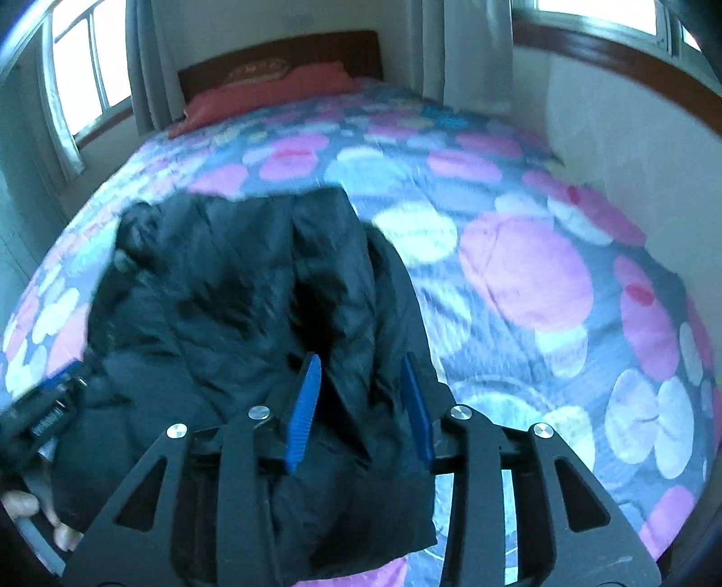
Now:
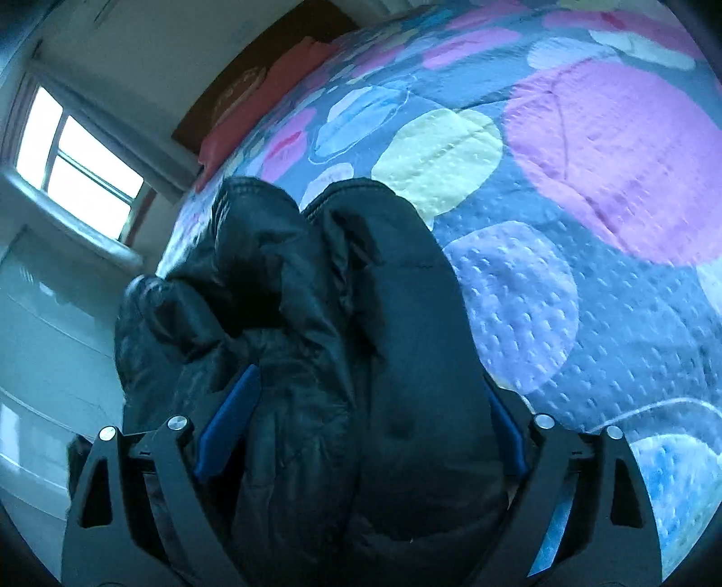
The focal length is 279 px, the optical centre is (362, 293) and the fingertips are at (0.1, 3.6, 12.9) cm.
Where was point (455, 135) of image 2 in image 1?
[431, 226]
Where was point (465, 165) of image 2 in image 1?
[431, 246]
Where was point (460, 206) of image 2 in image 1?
[421, 266]
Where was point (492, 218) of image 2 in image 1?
[437, 278]
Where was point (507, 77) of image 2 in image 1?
[477, 206]
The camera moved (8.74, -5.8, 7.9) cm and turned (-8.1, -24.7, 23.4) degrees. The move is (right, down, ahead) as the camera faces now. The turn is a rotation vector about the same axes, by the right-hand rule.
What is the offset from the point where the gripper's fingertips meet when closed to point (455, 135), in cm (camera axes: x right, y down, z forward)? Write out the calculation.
Match in image 1: (431, 226)
Lens distortion: too large to triangulate
Depth by eye: about 15.7 cm
Right of the camera: about 6.2 cm
Down from the camera: about -10.5 cm
From the fingertips = (right, down, depth) - fingertips = (6.2, -10.5, 15.7) - (0.1, 3.6, 12.9) = (6.1, -14.1, 2.8) cm
Is that point where the fingertips would close? no
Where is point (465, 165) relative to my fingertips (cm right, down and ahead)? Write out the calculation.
Match in image 1: (431, 246)
Lens distortion: too large to triangulate
Depth by eye: about 14.3 cm
Right of the camera: about 6.0 cm
Down from the camera: about -7.4 cm
From the fingertips = (right, down, depth) - fingertips = (6.0, -7.4, 14.3) - (0.1, 3.6, 12.9) = (5.9, -11.0, 1.4) cm
Is that point where the fingertips would close? no
